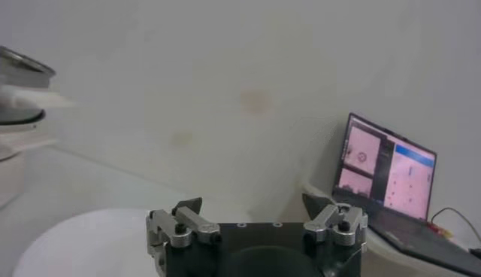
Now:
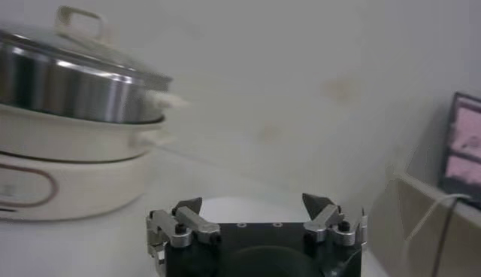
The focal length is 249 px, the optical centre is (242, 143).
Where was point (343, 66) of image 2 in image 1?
[257, 80]
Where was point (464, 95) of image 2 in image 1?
[356, 116]
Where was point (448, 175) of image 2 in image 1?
[340, 185]
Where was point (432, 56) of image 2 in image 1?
[334, 79]
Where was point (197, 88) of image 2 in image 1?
[105, 86]
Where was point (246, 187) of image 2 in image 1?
[153, 196]
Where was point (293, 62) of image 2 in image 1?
[210, 71]
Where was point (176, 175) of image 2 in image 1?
[68, 181]
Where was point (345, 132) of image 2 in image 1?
[257, 143]
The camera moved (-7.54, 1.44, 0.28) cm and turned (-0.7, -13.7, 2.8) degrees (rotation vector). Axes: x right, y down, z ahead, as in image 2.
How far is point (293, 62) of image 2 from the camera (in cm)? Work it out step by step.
Same point in image 1: (210, 71)
Lens distortion: small
With the camera's turn undone = (210, 71) rotated by (0.7, 13.7, -2.8) degrees = (266, 68)
Parallax in x = 266 - 293 = -27 px
Pixels from centre = 266 - 242 = 24 px
Depth = (focal length * move right - pixels from centre * move ahead) / parallax = (249 * (-7.54) - 24 * 0.28) / (-27) = (-1877.46 - 6.72) / (-27) = -1884.18 / (-27) = 69.8 cm
